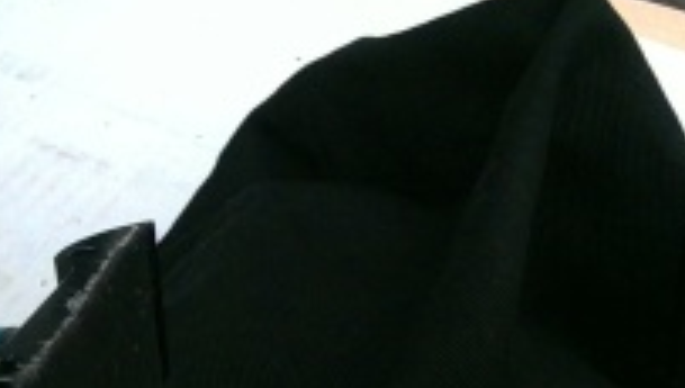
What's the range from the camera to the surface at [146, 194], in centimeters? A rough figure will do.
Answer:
34
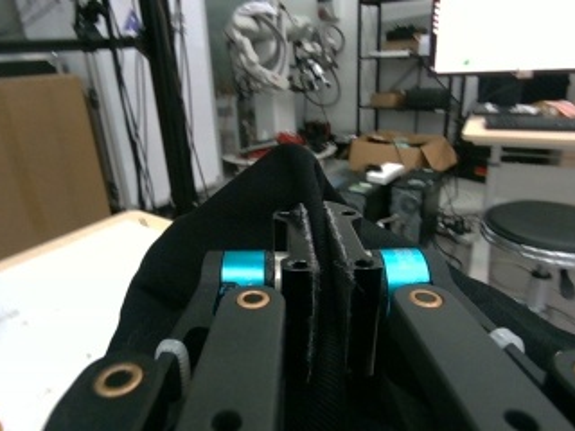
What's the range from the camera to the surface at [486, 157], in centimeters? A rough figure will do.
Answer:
263
